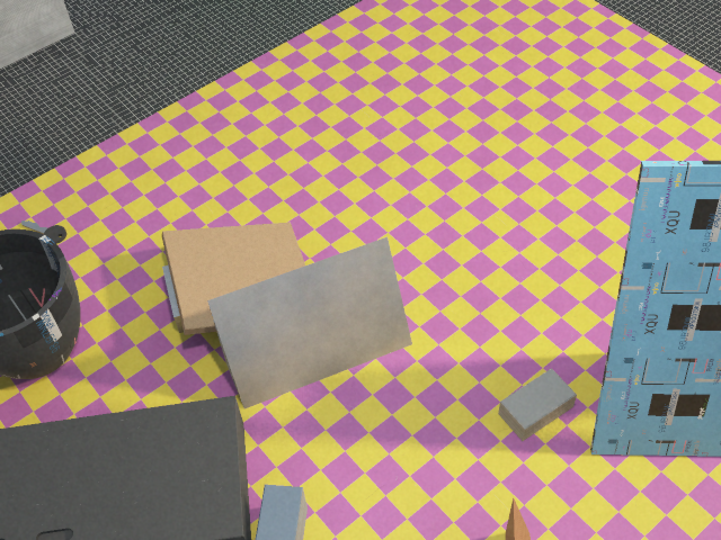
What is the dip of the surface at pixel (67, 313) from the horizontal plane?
86°
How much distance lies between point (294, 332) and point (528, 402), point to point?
17.2 cm
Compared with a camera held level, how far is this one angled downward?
52°
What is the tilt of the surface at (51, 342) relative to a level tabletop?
83°
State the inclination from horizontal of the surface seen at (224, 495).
0°
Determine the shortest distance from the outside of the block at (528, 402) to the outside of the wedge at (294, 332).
8.5 cm
